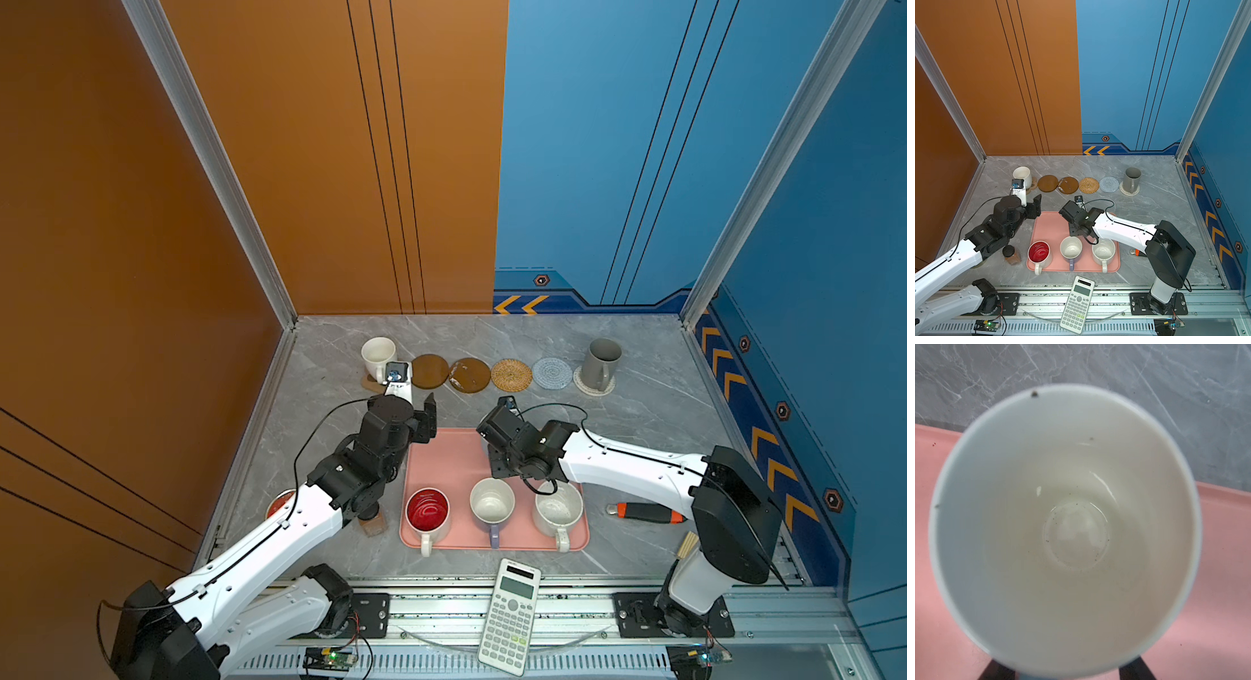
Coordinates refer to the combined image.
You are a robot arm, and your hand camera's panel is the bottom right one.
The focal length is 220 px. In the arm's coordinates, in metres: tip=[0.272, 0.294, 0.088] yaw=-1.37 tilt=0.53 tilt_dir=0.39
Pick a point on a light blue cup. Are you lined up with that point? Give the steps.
Light blue cup: at (1062, 530)
Where the gripper would land: (1078, 606)
Error right in the image ≈ -0.011 m
Error up in the image ≈ 0.054 m
Image right, in the arm's axes = (cos(yaw), sin(yaw)) = (cos(-1.37), sin(-1.37)) = (0.199, -0.980)
Image up, in the arm's axes = (-sin(yaw), cos(yaw)) = (0.980, 0.199)
Move = error right × image right + error up × image up = -0.011 × (0.199, -0.980) + 0.054 × (0.980, 0.199) = (0.051, 0.022) m
Target = tip + move = (0.272, 0.294) + (0.051, 0.022) = (0.323, 0.316) m
Length of the move = √(0.051² + 0.022²) = 0.056 m
Lined up (within 0.02 m)? 0.056 ≥ 0.02, so no
